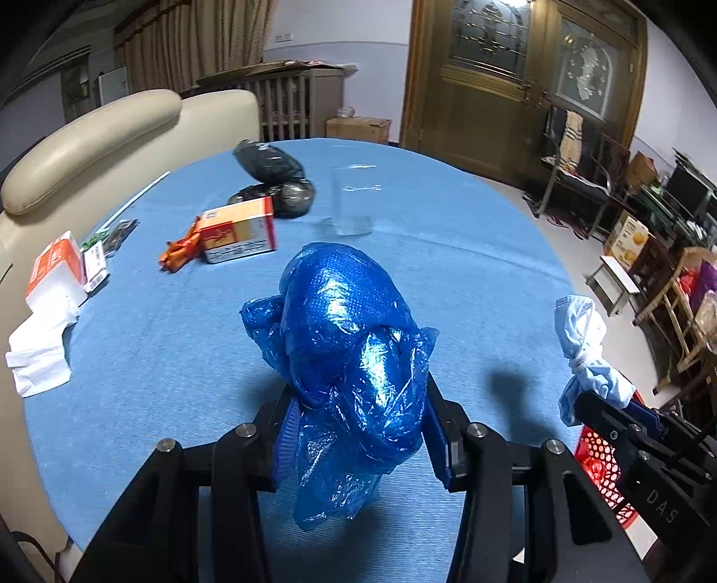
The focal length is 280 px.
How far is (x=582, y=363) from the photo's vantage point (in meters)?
0.122

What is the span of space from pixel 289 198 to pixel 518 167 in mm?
2613

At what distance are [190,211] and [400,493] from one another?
1.504 feet

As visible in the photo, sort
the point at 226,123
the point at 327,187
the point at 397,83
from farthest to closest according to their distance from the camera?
the point at 397,83 > the point at 226,123 > the point at 327,187

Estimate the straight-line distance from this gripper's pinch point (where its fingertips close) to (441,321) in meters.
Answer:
0.134

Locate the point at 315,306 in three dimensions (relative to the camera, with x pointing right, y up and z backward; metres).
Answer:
(-0.014, 0.001, -0.090)

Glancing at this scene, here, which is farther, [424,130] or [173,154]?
[424,130]

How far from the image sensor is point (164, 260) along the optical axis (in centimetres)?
25.7

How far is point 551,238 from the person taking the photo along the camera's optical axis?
155.9 cm

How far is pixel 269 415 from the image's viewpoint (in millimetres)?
85

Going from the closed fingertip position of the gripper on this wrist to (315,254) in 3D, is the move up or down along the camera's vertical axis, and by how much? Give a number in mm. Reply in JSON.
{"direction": "up", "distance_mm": 54}

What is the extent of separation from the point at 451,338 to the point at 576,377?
116 mm

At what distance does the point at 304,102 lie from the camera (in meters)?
1.560

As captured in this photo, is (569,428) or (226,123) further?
(226,123)

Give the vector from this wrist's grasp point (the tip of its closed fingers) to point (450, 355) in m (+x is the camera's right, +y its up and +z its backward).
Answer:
(0.077, -0.004, -0.085)

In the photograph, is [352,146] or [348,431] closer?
[348,431]

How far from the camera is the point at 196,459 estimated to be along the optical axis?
0.065 m

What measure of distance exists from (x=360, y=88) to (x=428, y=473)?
2703mm

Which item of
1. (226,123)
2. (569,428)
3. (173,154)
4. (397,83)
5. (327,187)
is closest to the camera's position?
(569,428)

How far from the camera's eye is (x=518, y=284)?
11.04 inches

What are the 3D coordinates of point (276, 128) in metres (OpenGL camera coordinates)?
(-0.634, 1.416, -1.771)

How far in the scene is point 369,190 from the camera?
0.266m

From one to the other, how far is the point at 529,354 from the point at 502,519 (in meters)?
0.217

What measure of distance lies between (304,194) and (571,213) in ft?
9.074

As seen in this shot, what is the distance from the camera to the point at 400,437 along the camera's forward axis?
0.083 meters

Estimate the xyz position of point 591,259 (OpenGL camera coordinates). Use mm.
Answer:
(1730, 357, -1460)

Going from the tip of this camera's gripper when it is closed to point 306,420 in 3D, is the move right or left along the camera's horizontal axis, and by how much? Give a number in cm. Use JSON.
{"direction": "left", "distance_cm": 1.9}
